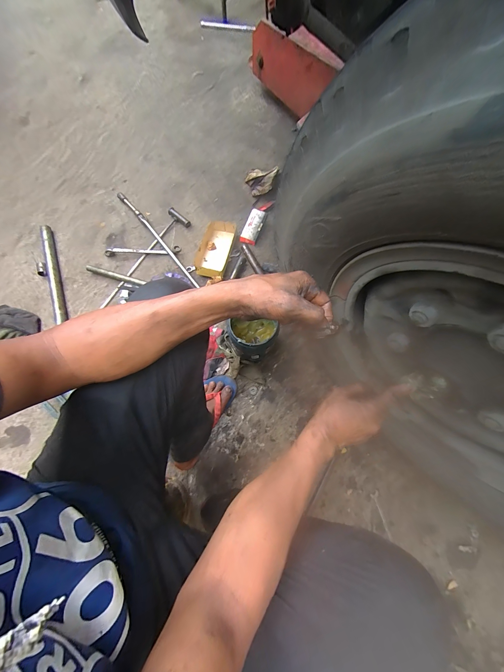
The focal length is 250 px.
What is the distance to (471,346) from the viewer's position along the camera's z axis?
0.329 meters

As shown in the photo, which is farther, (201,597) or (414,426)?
(414,426)

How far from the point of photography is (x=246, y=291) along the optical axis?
11.07 inches

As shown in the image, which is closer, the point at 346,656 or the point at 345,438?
the point at 346,656

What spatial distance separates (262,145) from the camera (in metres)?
1.036

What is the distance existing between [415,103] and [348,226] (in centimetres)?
11.1

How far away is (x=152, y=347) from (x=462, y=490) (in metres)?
0.594

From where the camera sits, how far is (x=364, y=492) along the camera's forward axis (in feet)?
2.148

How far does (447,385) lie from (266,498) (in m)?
0.328

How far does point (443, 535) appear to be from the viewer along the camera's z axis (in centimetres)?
61.6

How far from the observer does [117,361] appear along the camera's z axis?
0.300 meters

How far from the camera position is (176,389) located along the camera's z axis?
38.9cm

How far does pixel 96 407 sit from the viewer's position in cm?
34.0

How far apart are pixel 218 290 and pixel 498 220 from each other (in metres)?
0.241

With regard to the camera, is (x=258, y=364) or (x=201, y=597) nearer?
(x=201, y=597)

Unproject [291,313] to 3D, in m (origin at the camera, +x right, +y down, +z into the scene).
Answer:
(0.044, -0.025, 0.276)

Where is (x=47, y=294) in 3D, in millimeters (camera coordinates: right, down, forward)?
(-672, -137, 816)

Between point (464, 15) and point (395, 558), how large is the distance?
1.601 ft

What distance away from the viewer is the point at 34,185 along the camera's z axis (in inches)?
36.49

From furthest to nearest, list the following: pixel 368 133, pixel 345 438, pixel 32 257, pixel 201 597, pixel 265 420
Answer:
pixel 32 257
pixel 265 420
pixel 345 438
pixel 201 597
pixel 368 133

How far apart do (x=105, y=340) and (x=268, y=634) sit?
37.4 centimetres

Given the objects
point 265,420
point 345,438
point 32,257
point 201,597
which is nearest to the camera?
point 201,597

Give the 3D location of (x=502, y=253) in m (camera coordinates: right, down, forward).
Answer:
(0.194, -0.064, 0.192)
